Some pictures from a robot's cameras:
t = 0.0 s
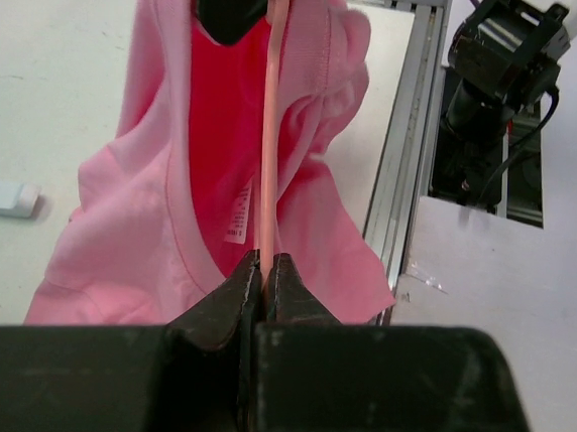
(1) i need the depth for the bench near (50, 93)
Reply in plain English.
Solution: Estimated at 48.5 cm.
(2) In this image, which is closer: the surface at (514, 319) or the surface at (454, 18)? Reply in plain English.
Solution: The surface at (514, 319) is closer.
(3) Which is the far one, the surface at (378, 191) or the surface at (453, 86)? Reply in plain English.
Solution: My answer is the surface at (453, 86).
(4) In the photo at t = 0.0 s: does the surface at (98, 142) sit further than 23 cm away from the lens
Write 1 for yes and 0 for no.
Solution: 1
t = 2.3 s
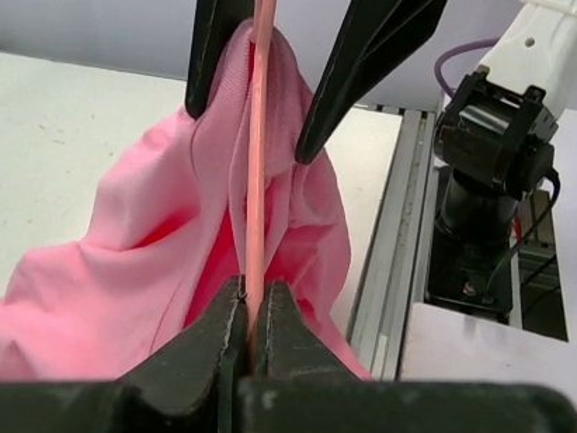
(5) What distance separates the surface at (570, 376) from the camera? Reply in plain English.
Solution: About 41.0 cm.
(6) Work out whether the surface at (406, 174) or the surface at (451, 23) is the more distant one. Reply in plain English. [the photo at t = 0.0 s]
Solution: It's the surface at (451, 23).
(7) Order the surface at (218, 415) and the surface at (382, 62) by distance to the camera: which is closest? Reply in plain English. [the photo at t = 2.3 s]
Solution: The surface at (218, 415) is nearer the lens.
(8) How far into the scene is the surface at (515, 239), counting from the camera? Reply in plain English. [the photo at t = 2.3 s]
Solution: Around 52.5 cm.
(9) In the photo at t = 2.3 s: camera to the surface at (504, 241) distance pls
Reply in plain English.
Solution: The surface at (504, 241) sits about 50.2 cm away.
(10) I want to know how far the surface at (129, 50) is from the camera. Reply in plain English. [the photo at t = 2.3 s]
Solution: It's roughly 82.6 cm from the lens.
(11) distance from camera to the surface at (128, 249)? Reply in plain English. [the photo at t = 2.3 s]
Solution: The camera is 28.3 cm from the surface at (128, 249).
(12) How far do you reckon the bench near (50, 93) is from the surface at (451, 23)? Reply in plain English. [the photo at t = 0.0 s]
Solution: Around 53.5 cm.
